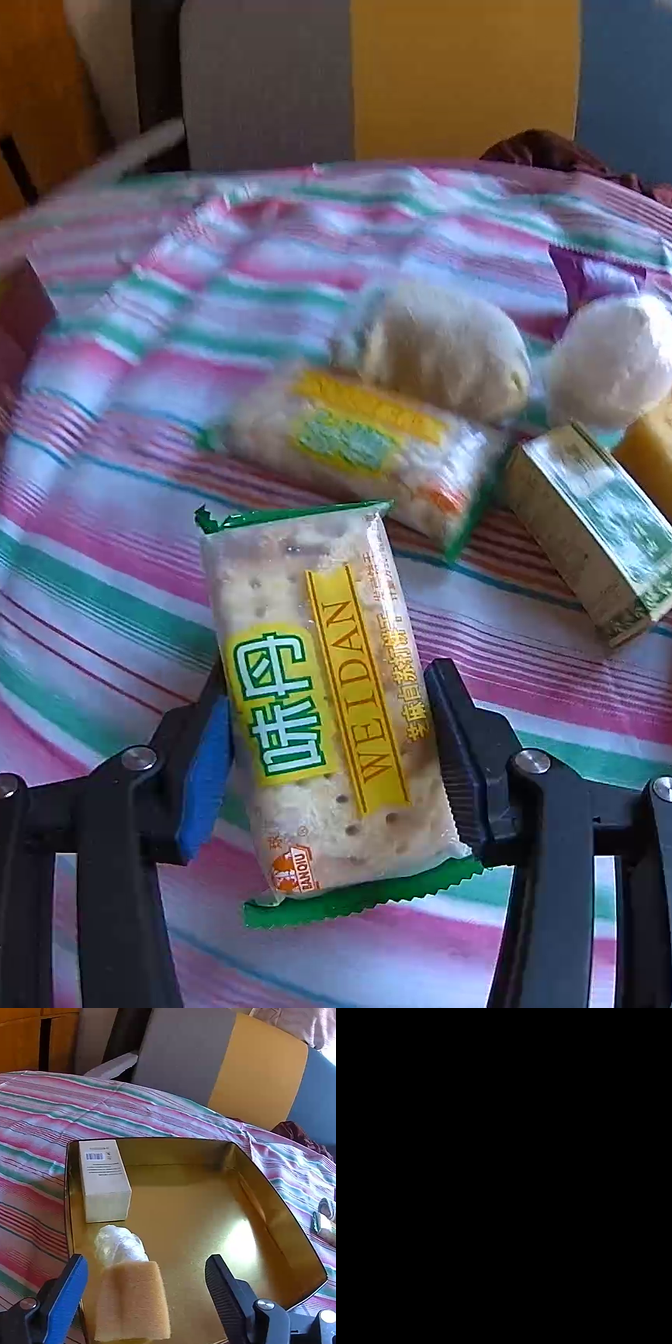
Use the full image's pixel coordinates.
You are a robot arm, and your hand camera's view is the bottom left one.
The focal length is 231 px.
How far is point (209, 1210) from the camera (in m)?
0.32
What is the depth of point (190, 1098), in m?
0.99
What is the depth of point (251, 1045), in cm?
78.8
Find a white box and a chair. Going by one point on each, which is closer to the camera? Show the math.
White box: pixel (104, 1180), depth ≈ 25.4 cm
Chair: pixel (245, 1057), depth ≈ 82.4 cm
Depths: 25.4 < 82.4
Answer: white box
